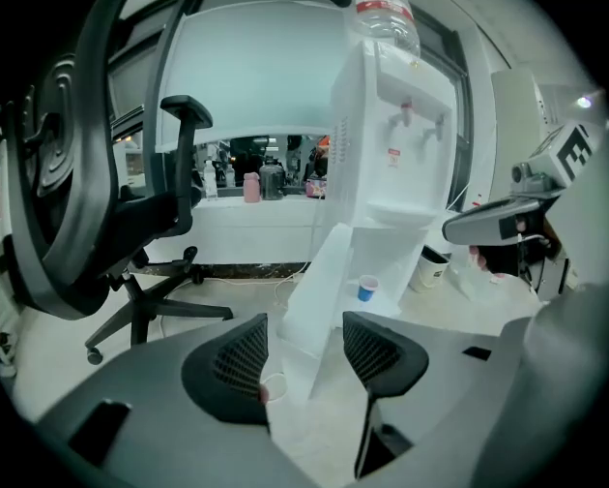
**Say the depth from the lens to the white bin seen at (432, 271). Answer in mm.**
about 561mm

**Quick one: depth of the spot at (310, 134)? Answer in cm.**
about 75cm

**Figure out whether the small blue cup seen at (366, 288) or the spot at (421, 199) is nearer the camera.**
the spot at (421, 199)

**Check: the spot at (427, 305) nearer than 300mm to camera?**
no

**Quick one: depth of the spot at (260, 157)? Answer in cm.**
about 85cm

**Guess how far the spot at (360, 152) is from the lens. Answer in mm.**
about 249mm

